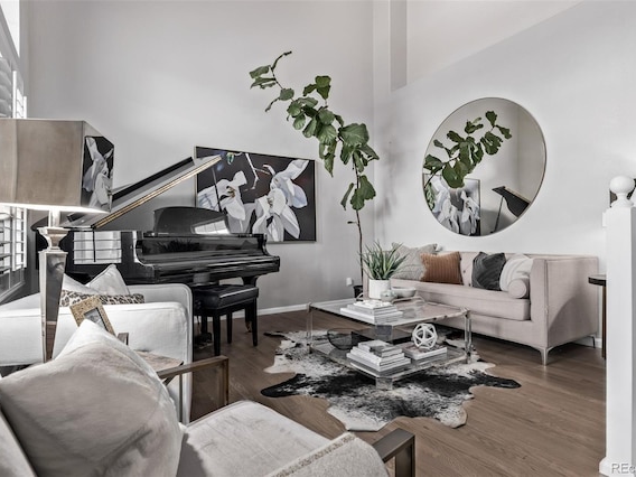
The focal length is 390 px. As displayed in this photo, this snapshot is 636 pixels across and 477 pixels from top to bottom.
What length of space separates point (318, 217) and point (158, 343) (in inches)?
145

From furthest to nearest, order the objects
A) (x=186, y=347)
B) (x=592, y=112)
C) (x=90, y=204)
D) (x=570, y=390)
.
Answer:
(x=592, y=112) > (x=570, y=390) > (x=186, y=347) > (x=90, y=204)

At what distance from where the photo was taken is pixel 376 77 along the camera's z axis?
5748 mm

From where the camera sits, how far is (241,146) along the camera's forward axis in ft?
15.3

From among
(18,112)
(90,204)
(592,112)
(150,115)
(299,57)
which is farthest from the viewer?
(299,57)

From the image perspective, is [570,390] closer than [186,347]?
No

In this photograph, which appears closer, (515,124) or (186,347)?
(186,347)

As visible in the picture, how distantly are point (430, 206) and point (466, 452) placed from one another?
3572mm

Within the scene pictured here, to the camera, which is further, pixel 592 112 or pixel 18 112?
pixel 592 112

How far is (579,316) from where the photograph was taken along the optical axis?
10.3 feet

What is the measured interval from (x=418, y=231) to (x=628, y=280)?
3.68m

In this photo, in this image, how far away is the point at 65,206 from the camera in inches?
46.7

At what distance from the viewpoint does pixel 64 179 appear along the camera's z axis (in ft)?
3.86

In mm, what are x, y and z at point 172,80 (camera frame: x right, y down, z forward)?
(-1557, -1704, 4263)

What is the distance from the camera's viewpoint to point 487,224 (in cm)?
429

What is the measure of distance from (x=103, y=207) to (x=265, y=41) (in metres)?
4.11

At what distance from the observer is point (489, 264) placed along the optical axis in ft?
12.0

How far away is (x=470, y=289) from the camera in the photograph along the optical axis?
3535 mm

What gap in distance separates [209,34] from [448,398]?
4384mm

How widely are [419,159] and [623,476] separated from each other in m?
4.18

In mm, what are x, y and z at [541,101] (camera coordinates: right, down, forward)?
(2197, -1348, 3831)

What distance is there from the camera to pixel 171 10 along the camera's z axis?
4.25 meters

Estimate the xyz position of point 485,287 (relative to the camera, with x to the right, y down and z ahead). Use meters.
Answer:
(1.55, 0.45, 3.63)
